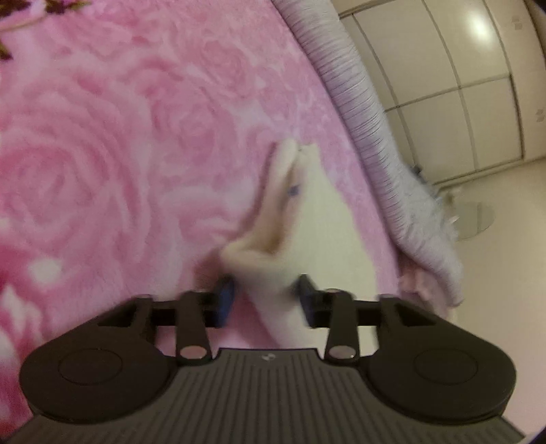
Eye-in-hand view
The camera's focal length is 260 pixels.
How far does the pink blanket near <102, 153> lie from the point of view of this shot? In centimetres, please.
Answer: 11 cm
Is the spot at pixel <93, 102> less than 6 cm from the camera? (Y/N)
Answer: N
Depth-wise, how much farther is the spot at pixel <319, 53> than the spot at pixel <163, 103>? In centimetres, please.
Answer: 41 cm
